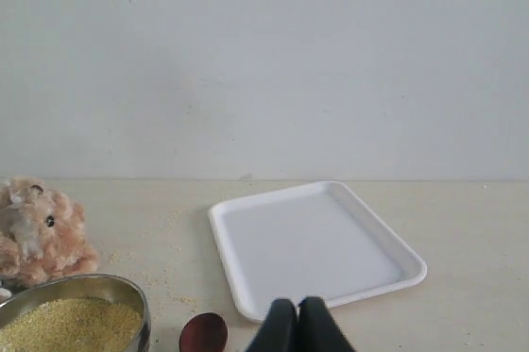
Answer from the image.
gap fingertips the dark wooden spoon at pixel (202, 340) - 31 centimeters
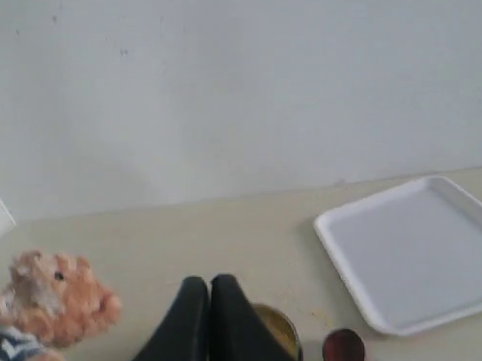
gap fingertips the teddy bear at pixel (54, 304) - 43 centimeters
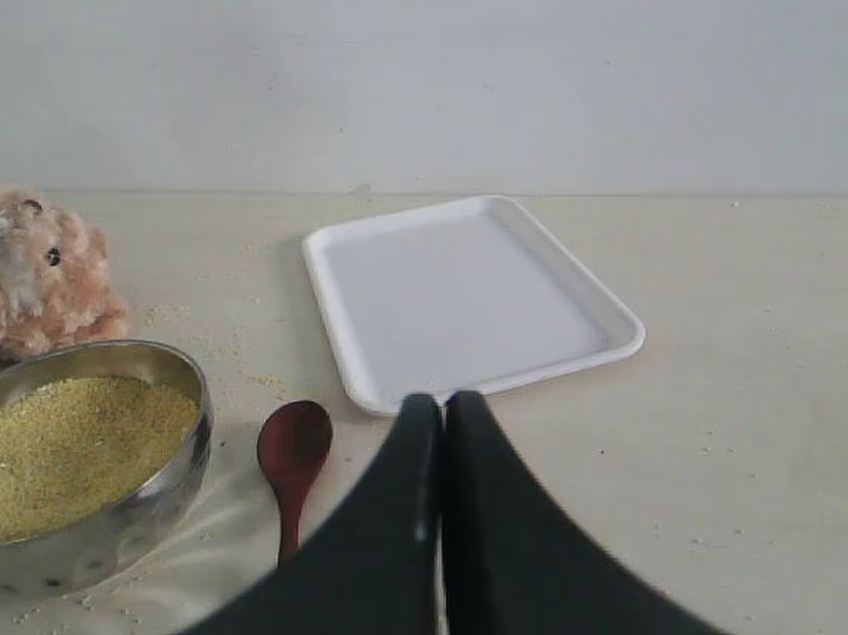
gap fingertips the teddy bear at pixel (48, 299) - 39 centimeters
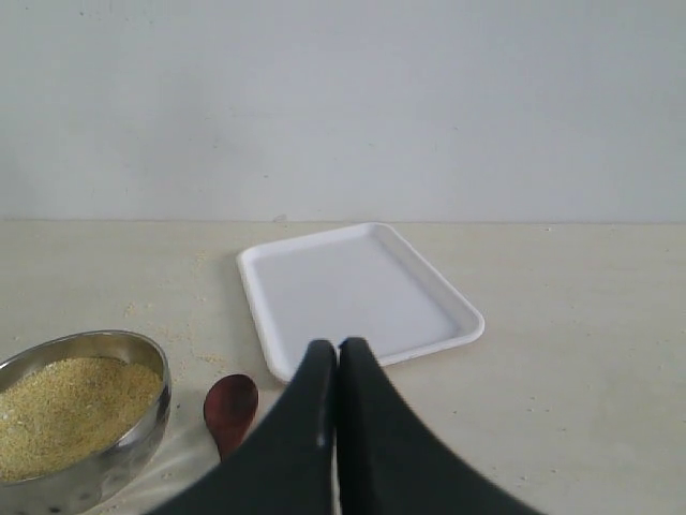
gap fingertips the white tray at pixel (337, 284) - 45 centimeters
